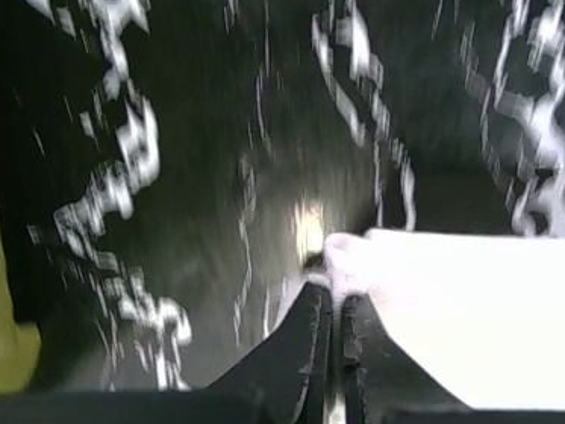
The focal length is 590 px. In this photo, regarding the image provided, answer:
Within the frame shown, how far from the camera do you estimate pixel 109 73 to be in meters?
0.233

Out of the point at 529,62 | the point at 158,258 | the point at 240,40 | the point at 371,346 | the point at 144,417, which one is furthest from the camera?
the point at 158,258

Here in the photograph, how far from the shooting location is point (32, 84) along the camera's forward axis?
0.241m

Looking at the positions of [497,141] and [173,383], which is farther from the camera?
[173,383]

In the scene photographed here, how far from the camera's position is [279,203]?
0.226 m

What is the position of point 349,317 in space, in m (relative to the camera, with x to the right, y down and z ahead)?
(0.014, 0.021, 0.118)

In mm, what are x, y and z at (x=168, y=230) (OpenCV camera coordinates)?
(-44, 8, 239)

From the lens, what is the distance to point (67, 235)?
250 millimetres

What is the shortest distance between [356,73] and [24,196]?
0.143m

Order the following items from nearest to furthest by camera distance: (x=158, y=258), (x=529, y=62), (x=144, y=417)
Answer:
1. (x=144, y=417)
2. (x=529, y=62)
3. (x=158, y=258)

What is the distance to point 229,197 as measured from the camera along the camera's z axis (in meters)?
0.230

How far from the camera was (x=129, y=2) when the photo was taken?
0.742 feet

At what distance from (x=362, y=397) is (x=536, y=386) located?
151mm

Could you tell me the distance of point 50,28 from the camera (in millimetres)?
235

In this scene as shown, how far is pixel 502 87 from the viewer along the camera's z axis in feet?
0.655

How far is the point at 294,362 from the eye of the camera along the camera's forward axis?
0.307ft

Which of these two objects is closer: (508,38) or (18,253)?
(508,38)

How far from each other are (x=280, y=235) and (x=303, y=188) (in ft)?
0.067

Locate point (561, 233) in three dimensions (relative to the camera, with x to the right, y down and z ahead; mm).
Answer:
(101, 8, 203)

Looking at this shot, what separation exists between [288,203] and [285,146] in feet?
0.071

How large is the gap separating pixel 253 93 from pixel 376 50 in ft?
0.155

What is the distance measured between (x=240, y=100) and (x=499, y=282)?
0.114 m
